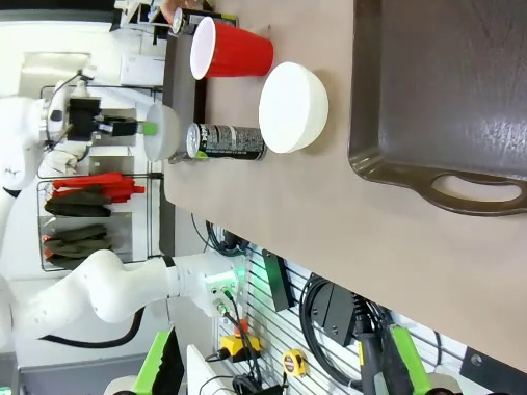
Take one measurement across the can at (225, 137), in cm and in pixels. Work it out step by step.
True size ≈ 4.6 cm
Edge pixels: (225, 157), (226, 125)
Apparent size = √((226 − 225)² + (157 − 125)²) = 32 px
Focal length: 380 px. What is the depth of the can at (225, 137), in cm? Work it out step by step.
Depth = focal length × true size / apparent size = 380 × 4.6 / 32 = 54.6 cm
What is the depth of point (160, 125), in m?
0.681
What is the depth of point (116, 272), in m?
0.853
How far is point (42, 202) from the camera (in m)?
3.494
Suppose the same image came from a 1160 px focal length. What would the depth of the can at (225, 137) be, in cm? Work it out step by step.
Depth = focal length × true size / apparent size = 1160 × 4.6 / 32 = 166.8 cm
